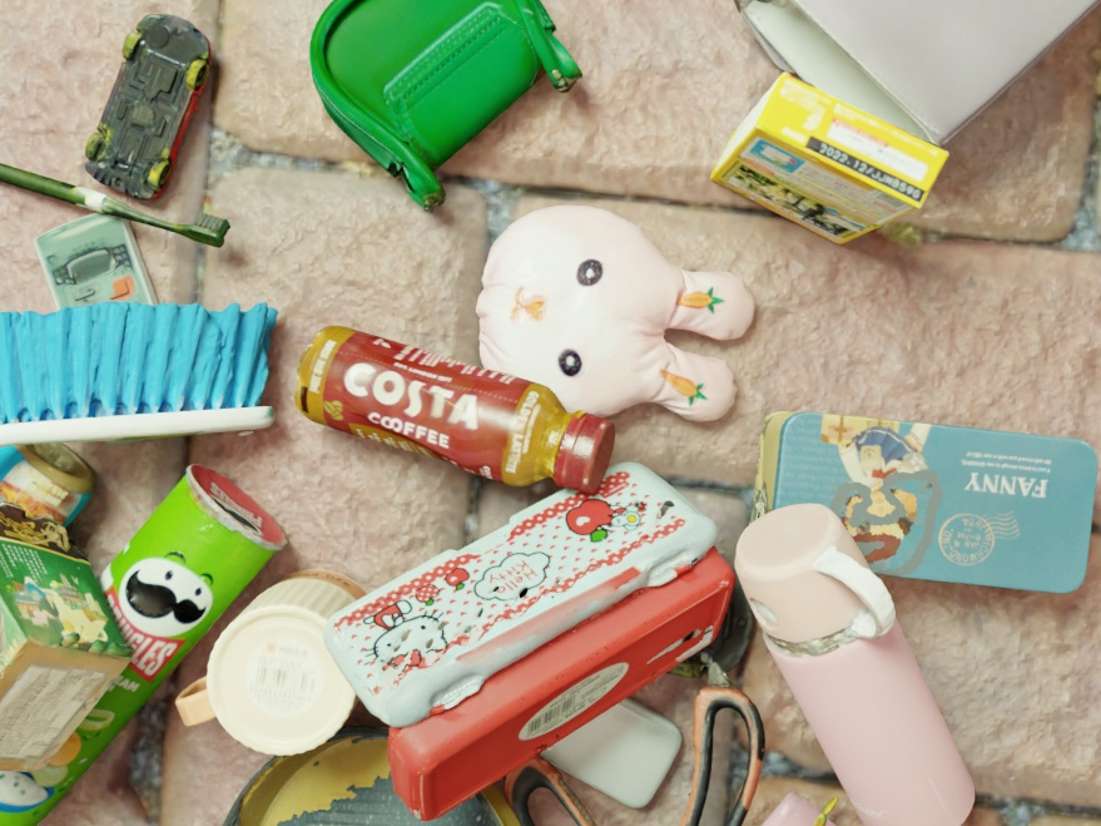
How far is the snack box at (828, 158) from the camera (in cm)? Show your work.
Endpoints: (744, 119), (921, 207)
Real span ≈ 10.3 cm
Span in pixels = √((921 − 744)² + (207 − 119)²) = 198 px
Focal length ≈ 1150 px
Distance from the camera = focal length × real span / span in pixels = 1150 × 10.3 / 198 = 59.8 cm
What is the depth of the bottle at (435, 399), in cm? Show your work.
Endpoints: (299, 364), (610, 461)
Real span ≈ 17.7 cm
Span in pixels = √((610 − 299)² + (461 − 364)²) = 326 px
Distance from the camera = focal length × real span / span in pixels = 1150 × 17.7 / 326 = 62.4 cm
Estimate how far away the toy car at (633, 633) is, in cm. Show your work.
Endpoints: (490, 681), (717, 554)
Real span ≈ 14.8 cm
Span in pixels = √((717 − 490)² + (681 − 554)²) = 260 px
Distance from the camera = focal length × real span / span in pixels = 1150 × 14.8 / 260 = 65.5 cm
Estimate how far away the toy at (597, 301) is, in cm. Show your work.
Endpoints: (476, 313), (754, 313)
Real span ≈ 15.8 cm
Span in pixels = 754 − 476 = 278 px
Distance from the camera = focal length × real span / span in pixels = 1150 × 15.8 / 278 = 65.4 cm
